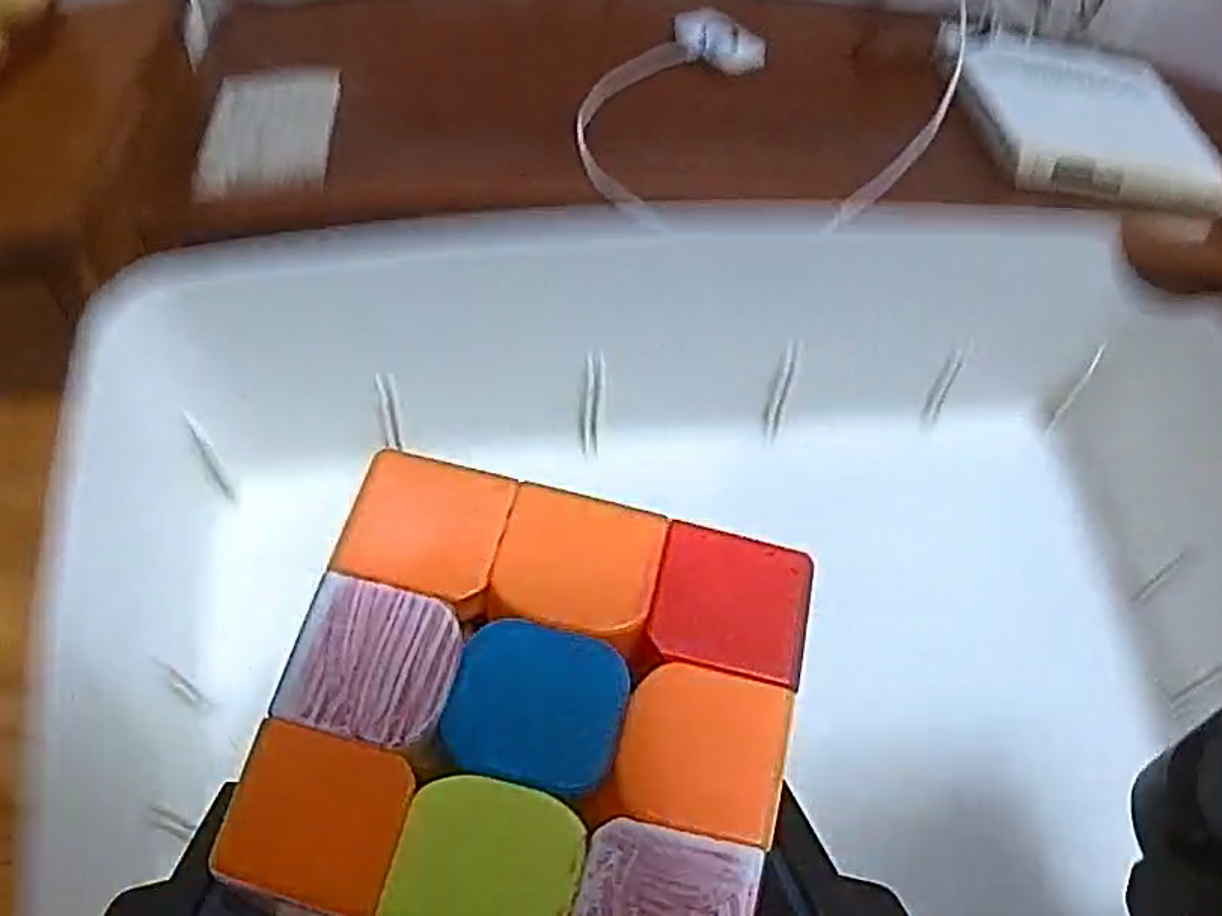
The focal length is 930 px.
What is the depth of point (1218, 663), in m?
0.212
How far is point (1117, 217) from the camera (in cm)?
73.7
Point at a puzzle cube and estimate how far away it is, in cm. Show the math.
Position in the image: (519, 731)
Edges: (280, 682), (778, 802)
Apparent size = √((778 - 280)² + (802 - 682)²) = 512 px
True size ≈ 5.6 cm
Distance from the camera = focal length × true size / apparent size = 930 × 5.6 / 512 = 10.2 cm
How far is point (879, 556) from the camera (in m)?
0.256
